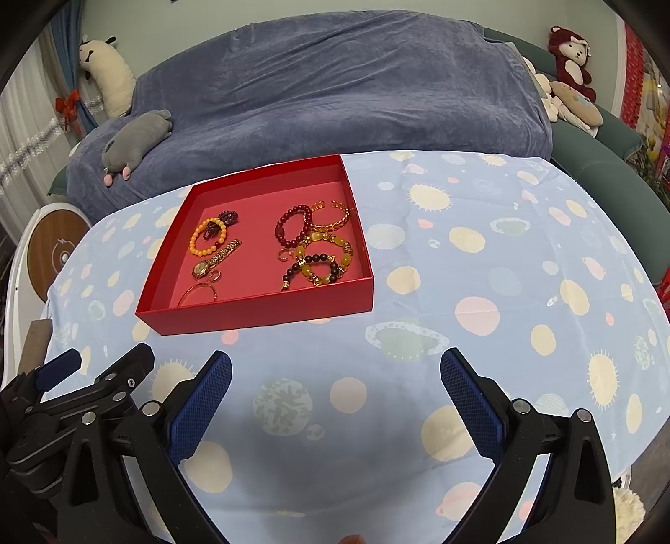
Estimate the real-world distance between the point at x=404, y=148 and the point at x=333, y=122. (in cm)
25.6

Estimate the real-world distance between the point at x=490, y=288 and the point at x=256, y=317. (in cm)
23.6

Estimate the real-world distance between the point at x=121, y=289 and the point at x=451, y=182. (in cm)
55.0

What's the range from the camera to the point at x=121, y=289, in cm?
30.2

